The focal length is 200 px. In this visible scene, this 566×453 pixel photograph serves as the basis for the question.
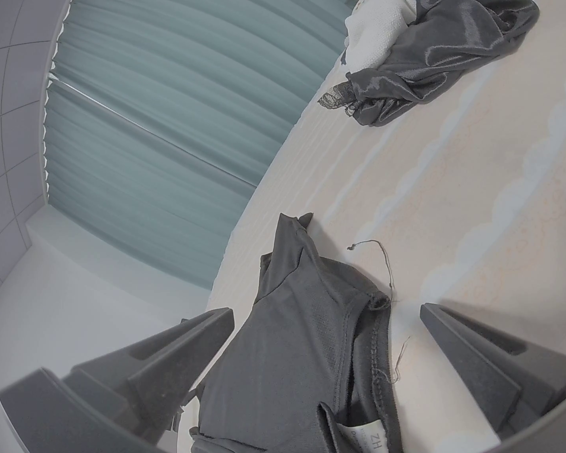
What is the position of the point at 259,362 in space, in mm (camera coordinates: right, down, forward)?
(-34, 168, 234)

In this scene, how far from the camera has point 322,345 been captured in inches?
5.67

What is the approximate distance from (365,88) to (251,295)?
0.38 m

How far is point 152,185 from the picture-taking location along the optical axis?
67.56 inches

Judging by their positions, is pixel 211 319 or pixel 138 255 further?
pixel 138 255

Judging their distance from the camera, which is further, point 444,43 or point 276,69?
point 276,69

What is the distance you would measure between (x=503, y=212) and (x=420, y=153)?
85 millimetres

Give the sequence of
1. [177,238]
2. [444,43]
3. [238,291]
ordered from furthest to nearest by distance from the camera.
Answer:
[177,238] > [238,291] > [444,43]

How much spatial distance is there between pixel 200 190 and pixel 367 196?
1771 millimetres

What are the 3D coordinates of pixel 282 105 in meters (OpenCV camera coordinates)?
(-0.028, -0.851, 1.314)

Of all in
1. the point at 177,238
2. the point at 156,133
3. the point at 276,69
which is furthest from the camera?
the point at 177,238

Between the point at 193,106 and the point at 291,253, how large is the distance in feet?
5.12

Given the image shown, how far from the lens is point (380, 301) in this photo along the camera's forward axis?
11.3 centimetres

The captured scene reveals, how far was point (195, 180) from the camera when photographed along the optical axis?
5.513 feet

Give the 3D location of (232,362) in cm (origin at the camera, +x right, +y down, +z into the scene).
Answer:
(-9.4, 23.2, 32.4)

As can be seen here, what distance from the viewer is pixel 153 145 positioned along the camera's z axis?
149.9 cm

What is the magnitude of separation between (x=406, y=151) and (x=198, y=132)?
1634mm

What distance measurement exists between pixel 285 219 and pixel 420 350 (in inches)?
8.05

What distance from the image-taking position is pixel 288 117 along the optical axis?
1.36 m

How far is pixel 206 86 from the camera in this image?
1248mm

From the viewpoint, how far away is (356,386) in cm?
10.4

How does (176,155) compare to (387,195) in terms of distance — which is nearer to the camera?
(387,195)

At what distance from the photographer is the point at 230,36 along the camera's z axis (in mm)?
1044
